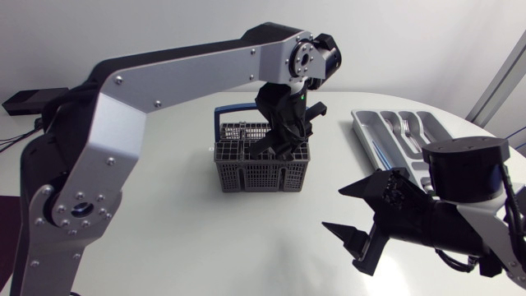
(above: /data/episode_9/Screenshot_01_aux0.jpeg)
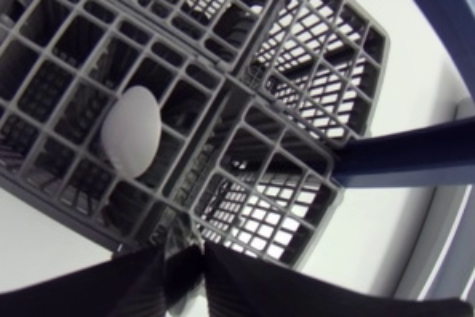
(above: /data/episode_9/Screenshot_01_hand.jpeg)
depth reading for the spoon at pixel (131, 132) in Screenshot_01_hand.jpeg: 10cm
